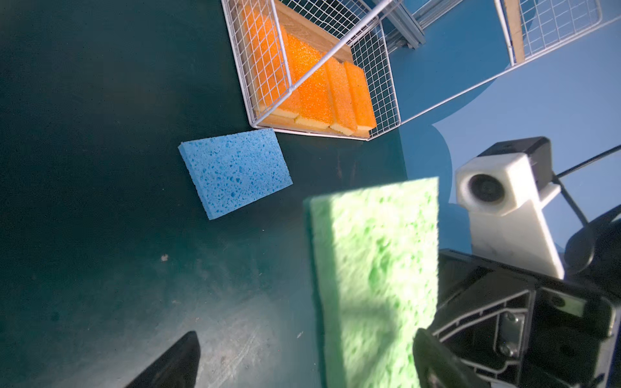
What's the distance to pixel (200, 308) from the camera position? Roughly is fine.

Roughly 8 in from the viewpoint.

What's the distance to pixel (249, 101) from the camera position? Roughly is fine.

Roughly 11 in from the viewpoint.

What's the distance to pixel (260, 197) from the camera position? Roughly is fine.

Roughly 10 in from the viewpoint.

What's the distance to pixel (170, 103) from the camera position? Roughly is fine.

Roughly 8 in from the viewpoint.

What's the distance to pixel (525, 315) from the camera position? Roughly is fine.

Roughly 5 in from the viewpoint.

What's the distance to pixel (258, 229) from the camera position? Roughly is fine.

Roughly 10 in from the viewpoint.

